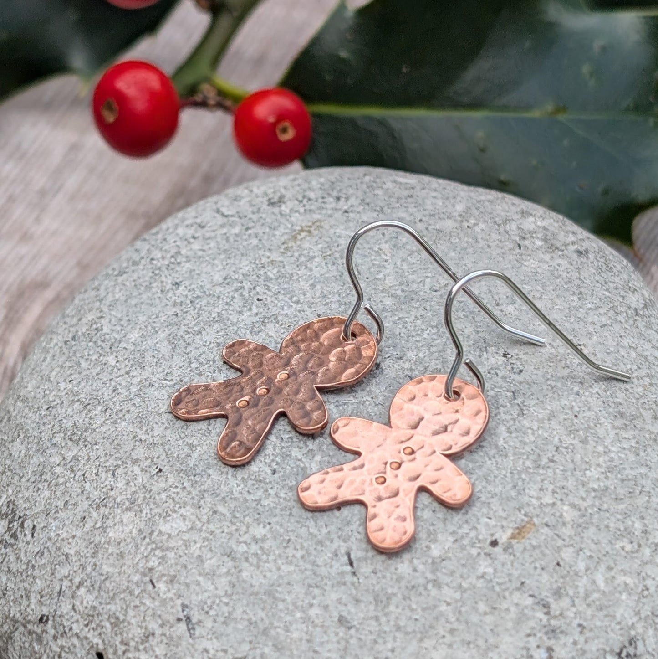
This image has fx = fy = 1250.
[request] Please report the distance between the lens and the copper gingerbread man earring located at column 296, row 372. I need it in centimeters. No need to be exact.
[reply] about 11 cm
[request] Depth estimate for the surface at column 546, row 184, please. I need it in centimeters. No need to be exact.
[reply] about 14 cm
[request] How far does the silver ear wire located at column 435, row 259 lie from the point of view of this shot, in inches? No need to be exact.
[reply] about 5 in
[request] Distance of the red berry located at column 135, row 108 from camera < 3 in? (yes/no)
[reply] no
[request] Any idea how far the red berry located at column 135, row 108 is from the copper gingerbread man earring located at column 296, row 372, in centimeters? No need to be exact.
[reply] about 5 cm
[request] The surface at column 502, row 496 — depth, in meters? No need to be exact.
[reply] about 0.10 m
